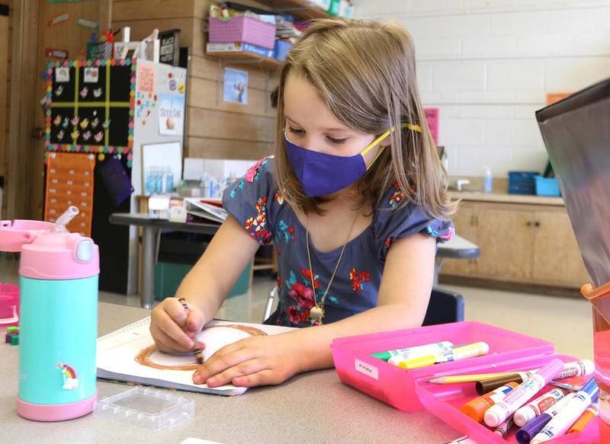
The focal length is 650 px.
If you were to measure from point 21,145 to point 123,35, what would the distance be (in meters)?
1.31

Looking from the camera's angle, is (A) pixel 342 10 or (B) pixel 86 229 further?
(A) pixel 342 10

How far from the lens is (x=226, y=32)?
420 cm

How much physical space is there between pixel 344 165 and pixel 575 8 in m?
4.39

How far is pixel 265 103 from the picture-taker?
5.09 m

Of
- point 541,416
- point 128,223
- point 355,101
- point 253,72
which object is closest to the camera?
point 541,416

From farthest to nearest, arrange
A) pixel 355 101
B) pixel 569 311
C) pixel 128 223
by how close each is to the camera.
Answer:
1. pixel 569 311
2. pixel 128 223
3. pixel 355 101

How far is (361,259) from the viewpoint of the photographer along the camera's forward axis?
4.04ft

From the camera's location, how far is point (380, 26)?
1147mm

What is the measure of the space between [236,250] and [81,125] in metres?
3.23

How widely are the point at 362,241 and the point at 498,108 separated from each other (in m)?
4.16

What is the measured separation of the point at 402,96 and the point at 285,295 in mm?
468

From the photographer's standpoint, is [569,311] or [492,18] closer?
[569,311]

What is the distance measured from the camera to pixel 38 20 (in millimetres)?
5059

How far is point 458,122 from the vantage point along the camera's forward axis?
17.0ft

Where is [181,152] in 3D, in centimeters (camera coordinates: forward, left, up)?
(435, 83, 46)

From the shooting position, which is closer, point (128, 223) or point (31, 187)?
point (128, 223)

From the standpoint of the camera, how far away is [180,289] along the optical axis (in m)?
1.12

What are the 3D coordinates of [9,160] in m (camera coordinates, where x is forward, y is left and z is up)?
(5.02, 2.27, 0.47)

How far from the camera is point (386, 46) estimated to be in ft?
3.64

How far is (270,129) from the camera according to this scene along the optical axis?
17.1 feet

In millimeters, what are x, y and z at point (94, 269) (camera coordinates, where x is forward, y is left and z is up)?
(639, 206, -46)

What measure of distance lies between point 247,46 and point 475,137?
78.6 inches
